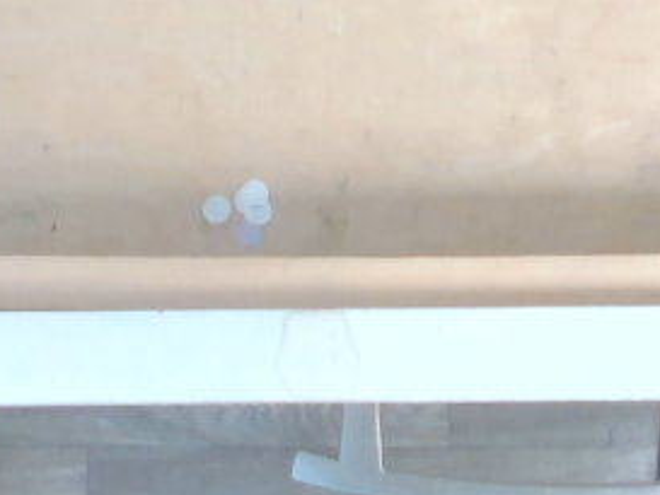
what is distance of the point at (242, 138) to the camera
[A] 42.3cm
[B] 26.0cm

A

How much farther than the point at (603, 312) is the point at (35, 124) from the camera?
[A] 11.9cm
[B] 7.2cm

A

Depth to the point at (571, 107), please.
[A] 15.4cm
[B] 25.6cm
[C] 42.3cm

C

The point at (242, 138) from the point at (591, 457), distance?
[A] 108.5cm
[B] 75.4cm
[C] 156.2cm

B

